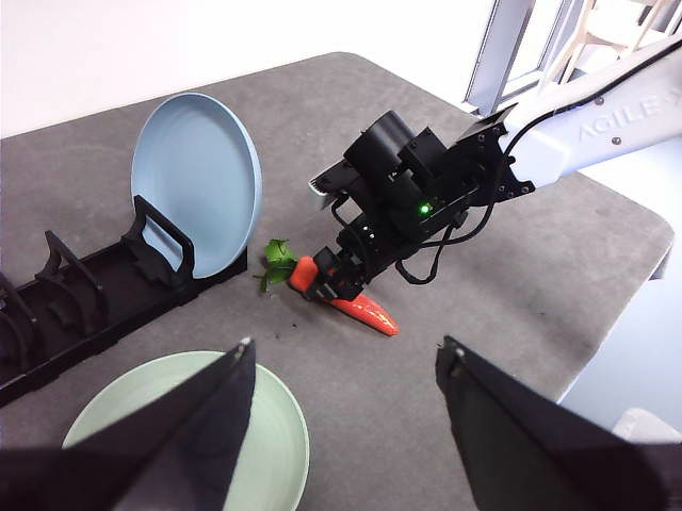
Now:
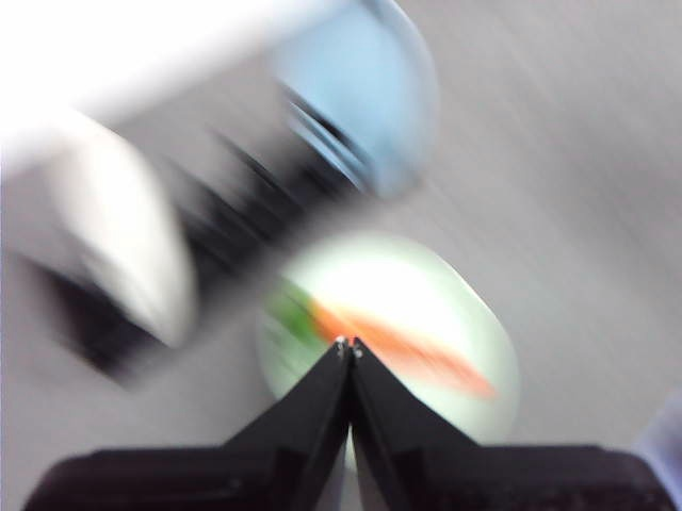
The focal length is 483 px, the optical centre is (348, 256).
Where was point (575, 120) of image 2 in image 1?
hidden
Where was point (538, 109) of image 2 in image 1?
hidden
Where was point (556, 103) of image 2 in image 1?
hidden
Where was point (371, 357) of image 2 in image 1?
on the gripper
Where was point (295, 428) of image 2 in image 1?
on the gripper
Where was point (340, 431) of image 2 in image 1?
on the gripper
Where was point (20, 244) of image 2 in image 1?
out of view
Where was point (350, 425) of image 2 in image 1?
on the gripper
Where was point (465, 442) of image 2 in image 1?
on the gripper
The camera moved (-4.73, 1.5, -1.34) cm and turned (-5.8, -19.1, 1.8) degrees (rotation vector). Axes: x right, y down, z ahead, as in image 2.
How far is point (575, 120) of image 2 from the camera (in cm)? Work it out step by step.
In image 1: hidden, so can't triangulate
Depth by eye ≈ 63.8 cm
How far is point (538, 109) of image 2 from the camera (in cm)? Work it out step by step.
In image 1: hidden, so can't triangulate
Depth by eye ≈ 64.4 cm
